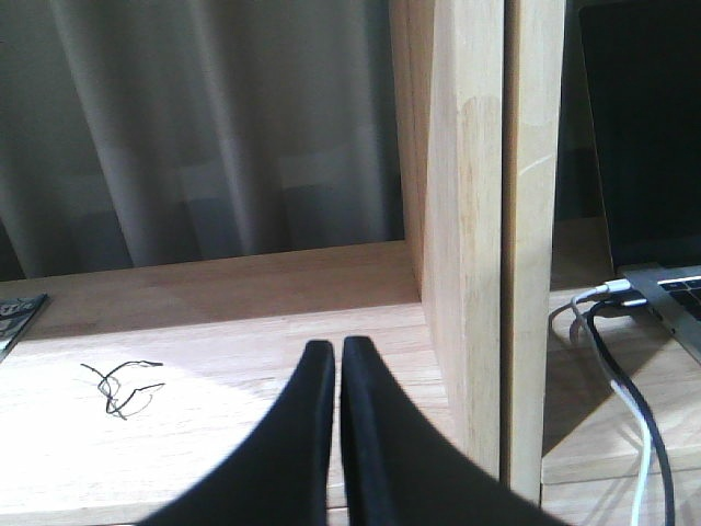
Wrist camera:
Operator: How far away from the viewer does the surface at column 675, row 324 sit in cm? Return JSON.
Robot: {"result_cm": 37.1}
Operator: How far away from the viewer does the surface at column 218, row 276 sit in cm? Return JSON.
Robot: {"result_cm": 54.1}
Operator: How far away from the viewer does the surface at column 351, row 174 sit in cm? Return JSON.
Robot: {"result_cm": 62.8}
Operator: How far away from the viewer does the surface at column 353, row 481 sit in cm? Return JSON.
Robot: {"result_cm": 8.5}
